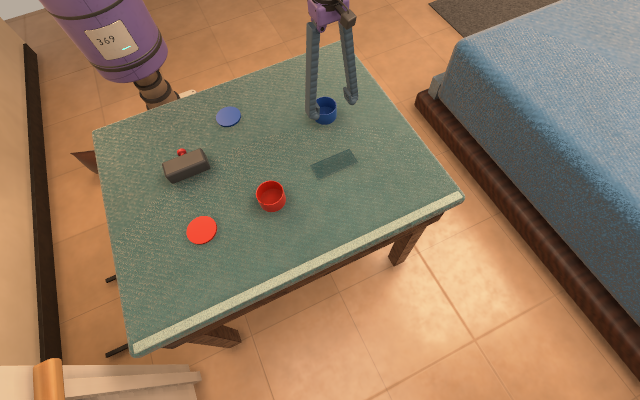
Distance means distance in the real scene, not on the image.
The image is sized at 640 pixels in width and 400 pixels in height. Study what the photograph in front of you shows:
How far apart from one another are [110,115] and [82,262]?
1015 millimetres

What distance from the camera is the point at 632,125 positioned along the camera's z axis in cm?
128.6

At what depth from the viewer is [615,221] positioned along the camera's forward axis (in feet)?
3.930

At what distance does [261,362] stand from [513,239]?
135.9 cm

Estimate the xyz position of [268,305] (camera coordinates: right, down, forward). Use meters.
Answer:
(-0.247, 0.506, 1.551)

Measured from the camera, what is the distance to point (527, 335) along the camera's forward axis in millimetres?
1435

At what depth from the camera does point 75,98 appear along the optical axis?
2247 millimetres

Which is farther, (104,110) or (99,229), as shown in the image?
(104,110)

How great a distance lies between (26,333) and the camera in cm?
139.1

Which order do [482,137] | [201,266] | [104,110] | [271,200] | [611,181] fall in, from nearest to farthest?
[201,266], [271,200], [611,181], [482,137], [104,110]

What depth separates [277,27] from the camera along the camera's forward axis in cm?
247.8

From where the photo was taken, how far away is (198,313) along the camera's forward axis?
82.5cm

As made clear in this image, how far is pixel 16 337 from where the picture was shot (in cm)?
133.8

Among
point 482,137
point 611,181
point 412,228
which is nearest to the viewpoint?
point 412,228

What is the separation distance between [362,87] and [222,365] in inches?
51.79

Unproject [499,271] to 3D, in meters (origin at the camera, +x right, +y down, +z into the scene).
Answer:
(0.870, 0.346, 1.566)

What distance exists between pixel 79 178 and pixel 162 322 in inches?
62.49

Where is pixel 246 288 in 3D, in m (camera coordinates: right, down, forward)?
(-0.194, 0.234, 0.855)

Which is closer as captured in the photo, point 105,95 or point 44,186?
point 44,186

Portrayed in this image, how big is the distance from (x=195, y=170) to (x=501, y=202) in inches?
57.64

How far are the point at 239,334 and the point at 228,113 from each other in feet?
3.277

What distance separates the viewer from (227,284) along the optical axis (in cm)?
86.2

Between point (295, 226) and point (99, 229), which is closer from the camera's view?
point (295, 226)
